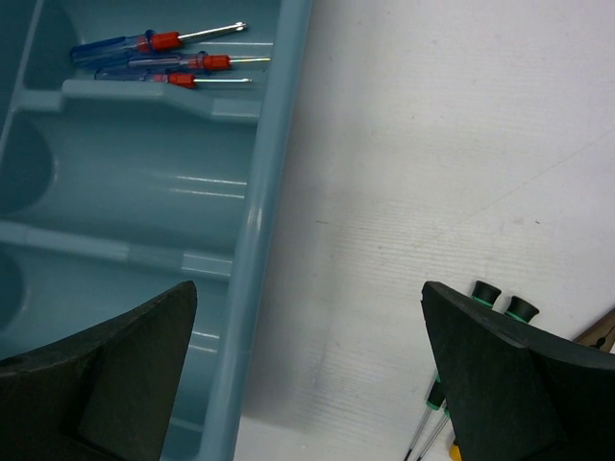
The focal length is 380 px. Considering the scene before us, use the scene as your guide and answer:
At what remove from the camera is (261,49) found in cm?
33.5

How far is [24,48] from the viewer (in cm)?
33.8

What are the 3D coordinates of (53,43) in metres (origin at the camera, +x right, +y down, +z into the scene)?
(-0.247, -0.181, 0.356)

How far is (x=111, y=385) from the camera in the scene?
87 mm

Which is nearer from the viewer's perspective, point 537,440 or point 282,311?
point 537,440

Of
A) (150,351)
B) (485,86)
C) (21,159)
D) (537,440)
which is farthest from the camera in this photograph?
(21,159)

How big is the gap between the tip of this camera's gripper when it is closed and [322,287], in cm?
15.5

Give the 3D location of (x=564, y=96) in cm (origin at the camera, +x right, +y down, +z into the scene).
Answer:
(19.3, -10.5, 28.6)

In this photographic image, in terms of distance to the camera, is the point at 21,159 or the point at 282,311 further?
the point at 21,159

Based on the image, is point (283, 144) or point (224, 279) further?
point (224, 279)

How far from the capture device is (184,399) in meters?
0.29

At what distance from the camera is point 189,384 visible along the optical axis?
29.8cm

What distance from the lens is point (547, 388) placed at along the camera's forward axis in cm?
7.0

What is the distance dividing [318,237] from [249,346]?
0.380ft

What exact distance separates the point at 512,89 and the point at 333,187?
0.16 m

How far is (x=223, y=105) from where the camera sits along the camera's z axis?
0.940ft

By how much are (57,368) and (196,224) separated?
26.3 cm

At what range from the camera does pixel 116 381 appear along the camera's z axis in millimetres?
89

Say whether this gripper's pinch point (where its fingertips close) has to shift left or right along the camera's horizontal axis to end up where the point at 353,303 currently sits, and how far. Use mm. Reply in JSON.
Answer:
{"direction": "right", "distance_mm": 34}

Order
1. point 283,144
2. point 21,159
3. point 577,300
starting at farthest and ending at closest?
point 21,159 → point 577,300 → point 283,144

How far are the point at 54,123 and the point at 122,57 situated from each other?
8.9 centimetres

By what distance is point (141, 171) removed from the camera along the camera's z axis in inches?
13.49

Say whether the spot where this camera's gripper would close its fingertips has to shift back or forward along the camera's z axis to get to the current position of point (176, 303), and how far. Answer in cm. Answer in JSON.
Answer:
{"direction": "back", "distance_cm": 2.0}

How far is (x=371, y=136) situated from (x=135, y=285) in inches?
9.27

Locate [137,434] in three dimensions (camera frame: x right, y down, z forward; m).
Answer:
(-0.046, 0.054, 0.099)

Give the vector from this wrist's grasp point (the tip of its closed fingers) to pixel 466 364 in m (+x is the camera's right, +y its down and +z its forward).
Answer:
(0.046, 0.014, -0.042)

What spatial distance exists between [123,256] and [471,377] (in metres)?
0.24
